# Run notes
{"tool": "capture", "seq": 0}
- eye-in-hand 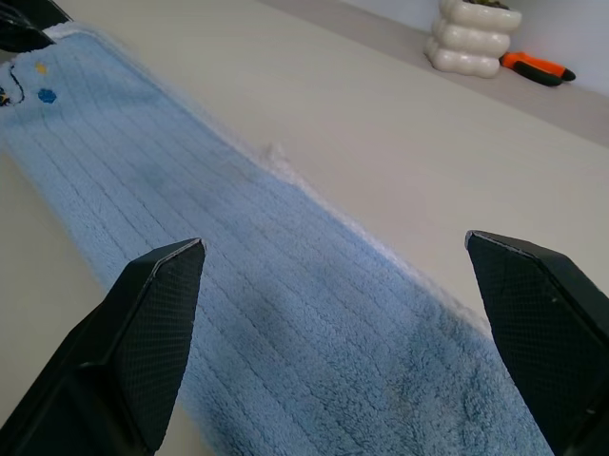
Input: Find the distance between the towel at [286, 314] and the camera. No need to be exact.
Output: 153 mm
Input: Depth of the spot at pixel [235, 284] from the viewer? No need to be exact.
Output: 162 mm
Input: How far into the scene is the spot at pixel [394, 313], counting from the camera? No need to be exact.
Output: 162 mm
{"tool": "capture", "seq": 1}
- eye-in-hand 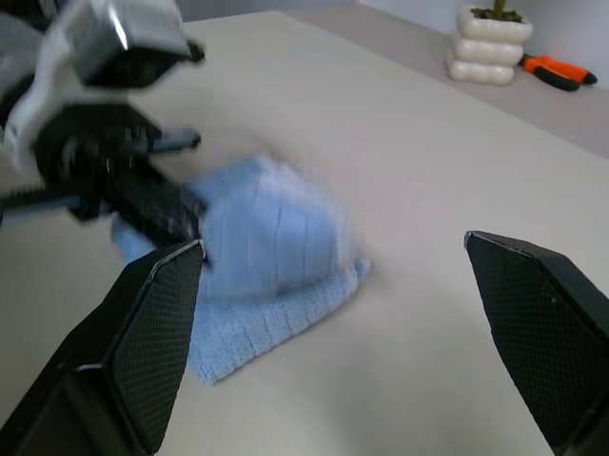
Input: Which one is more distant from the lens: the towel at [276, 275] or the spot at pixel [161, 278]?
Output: the towel at [276, 275]
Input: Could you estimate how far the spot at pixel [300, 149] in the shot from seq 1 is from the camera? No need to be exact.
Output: 358 mm
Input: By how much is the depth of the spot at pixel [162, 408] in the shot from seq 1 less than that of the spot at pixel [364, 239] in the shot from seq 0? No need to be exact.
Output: 128 mm
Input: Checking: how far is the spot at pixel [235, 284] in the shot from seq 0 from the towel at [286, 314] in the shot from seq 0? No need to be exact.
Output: 26 mm
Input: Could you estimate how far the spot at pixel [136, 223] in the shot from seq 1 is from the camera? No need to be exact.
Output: 192 mm
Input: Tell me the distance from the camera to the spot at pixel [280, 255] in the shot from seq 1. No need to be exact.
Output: 206 mm
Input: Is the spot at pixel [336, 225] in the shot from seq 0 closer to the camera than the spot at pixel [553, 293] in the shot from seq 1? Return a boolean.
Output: false
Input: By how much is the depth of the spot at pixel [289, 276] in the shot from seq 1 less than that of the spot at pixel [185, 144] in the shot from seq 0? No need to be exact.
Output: 33 mm
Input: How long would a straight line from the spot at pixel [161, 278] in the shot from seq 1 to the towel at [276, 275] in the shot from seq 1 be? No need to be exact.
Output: 140 mm
